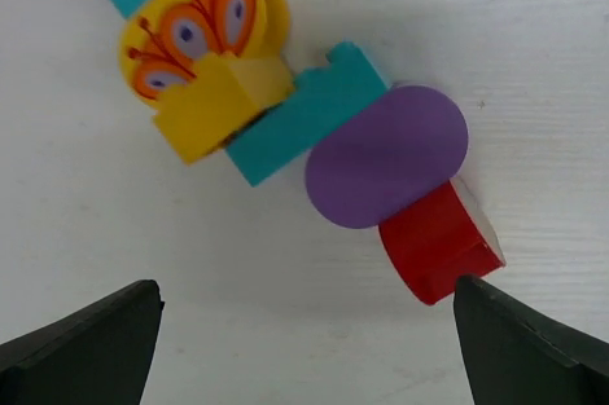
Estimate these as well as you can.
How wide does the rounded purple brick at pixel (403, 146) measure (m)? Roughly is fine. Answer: ~0.04 m
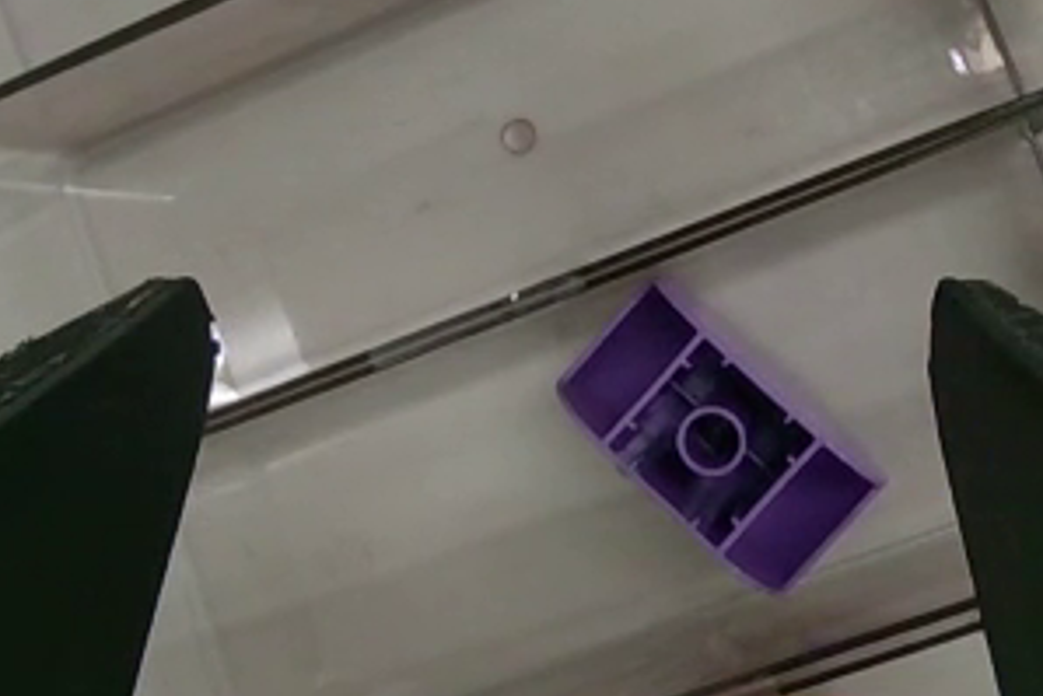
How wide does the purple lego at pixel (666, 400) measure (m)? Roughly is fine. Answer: ~0.03 m
